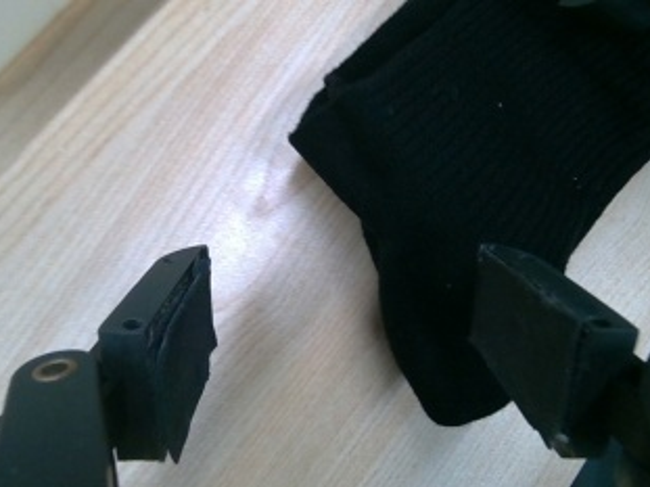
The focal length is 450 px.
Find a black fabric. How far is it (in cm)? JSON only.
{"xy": [479, 130], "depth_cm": 12.1}
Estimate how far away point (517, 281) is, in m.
0.083
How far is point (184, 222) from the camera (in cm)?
14.8
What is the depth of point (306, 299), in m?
0.145
